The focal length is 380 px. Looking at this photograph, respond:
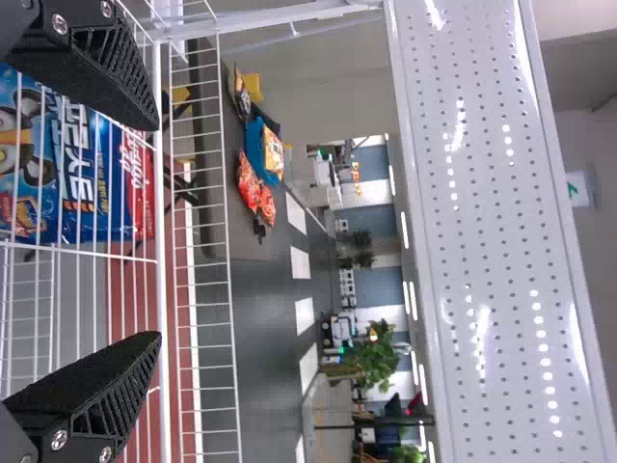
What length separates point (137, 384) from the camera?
0.133 meters

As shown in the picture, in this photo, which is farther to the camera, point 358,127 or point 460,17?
point 358,127

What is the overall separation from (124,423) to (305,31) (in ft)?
6.010

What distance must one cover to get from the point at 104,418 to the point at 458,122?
49.0cm

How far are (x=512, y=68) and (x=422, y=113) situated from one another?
0.128 meters

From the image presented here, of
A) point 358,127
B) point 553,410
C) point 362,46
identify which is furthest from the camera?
point 358,127

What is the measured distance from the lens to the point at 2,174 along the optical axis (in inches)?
16.71

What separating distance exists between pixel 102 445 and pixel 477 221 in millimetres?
451

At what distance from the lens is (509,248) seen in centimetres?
45.5

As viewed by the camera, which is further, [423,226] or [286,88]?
[286,88]

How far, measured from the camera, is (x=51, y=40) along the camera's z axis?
0.307 ft

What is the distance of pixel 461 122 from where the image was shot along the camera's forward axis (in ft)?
1.594

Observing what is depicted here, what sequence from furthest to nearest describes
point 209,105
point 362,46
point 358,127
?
1. point 358,127
2. point 362,46
3. point 209,105

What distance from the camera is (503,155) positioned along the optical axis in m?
0.473

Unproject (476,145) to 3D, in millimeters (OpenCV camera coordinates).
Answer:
(208, -107, 479)

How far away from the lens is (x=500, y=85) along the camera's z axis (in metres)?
0.485

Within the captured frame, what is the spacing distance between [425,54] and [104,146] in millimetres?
434

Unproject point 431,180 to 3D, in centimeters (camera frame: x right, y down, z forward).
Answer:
(15.0, -6.1, 48.1)

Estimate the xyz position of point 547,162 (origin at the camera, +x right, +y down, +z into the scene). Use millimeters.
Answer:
(289, -82, 464)

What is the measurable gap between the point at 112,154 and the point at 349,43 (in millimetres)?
1484

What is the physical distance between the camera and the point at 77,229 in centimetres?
44.7

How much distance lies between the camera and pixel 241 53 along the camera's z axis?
1.771 m

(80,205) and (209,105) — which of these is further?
(209,105)
